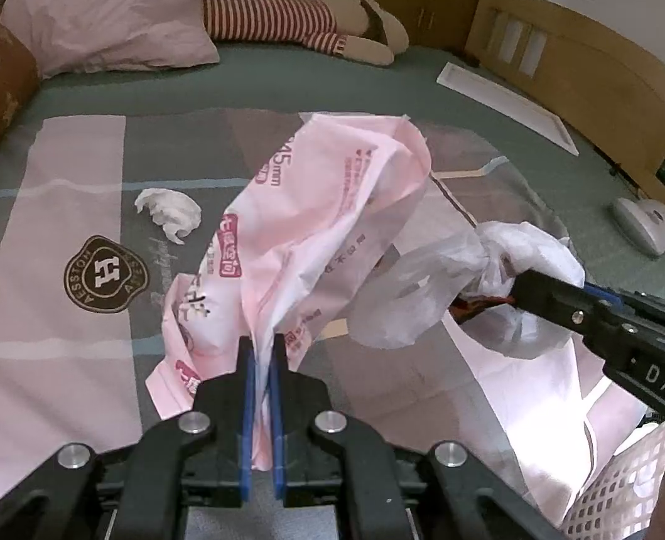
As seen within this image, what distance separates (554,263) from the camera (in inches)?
6.40

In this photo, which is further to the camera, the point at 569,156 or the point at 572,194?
the point at 569,156

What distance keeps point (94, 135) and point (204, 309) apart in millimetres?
436

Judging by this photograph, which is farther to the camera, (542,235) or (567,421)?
(567,421)

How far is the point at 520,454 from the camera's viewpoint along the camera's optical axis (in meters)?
0.277

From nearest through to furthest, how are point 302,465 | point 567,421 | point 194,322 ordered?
point 302,465 → point 194,322 → point 567,421

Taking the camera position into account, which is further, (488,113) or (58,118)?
(488,113)

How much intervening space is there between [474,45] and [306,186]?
72.41 inches

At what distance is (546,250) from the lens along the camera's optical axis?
0.163 metres

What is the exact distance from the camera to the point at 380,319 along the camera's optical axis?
18.1 cm

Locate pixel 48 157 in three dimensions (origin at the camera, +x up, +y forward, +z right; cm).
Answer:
(13.8, 36.3, -34.2)

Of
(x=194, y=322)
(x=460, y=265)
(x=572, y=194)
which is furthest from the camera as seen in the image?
(x=572, y=194)

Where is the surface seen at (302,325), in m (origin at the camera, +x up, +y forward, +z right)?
(-0.020, 0.136, -0.010)

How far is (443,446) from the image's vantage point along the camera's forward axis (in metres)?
0.077

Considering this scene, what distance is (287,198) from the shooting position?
137 mm

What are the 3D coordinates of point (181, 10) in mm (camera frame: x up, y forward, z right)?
(575, 662, -307)

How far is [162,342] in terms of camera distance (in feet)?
0.859

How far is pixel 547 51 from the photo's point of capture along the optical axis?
120.9 cm

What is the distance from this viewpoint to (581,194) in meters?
0.746

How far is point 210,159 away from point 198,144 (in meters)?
0.043

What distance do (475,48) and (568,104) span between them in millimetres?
554

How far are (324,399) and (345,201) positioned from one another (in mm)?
65

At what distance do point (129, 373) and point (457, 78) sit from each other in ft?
4.141
